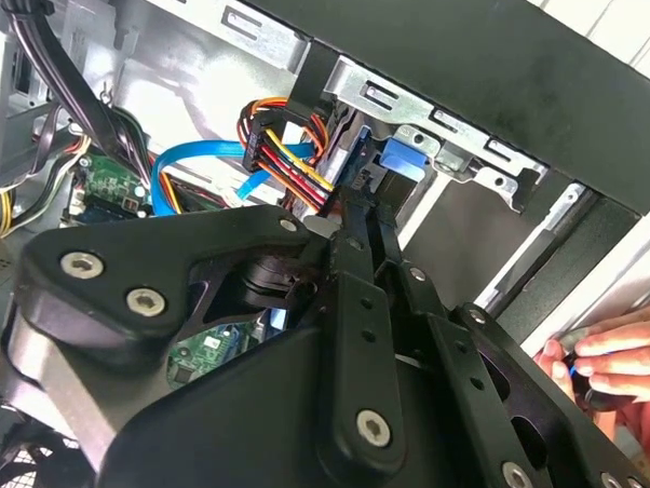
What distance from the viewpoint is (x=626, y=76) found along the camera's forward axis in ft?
0.417

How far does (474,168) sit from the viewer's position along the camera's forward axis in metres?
0.159

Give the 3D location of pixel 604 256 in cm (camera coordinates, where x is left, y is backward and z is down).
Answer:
(-10.5, -15.8, 0.5)

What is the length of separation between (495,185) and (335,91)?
7.1 centimetres

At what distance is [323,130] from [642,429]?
65.8cm

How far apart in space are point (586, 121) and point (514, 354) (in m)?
0.080

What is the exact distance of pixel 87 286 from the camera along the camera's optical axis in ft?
0.218

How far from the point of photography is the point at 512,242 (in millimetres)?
176

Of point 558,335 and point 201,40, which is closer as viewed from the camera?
point 201,40

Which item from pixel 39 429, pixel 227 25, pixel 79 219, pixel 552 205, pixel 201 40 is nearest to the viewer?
pixel 227 25

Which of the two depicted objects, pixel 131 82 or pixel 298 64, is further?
pixel 131 82

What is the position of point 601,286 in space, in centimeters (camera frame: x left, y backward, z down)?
(-24.9, -37.8, 3.8)

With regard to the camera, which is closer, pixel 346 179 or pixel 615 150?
pixel 615 150

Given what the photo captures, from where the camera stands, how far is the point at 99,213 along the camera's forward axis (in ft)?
1.039

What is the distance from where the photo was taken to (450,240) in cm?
26.3

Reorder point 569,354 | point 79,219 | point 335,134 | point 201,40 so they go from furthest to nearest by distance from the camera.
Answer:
point 569,354 → point 79,219 → point 201,40 → point 335,134

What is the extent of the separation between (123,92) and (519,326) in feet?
0.959

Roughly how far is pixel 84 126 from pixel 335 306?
0.168 meters

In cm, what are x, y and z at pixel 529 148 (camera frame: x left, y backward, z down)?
(-6.7, -13.9, -3.1)

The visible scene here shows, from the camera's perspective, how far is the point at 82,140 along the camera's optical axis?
0.921ft

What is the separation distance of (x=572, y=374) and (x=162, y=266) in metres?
0.419

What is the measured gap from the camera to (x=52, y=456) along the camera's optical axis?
35.3 centimetres

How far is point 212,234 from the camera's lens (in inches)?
3.64
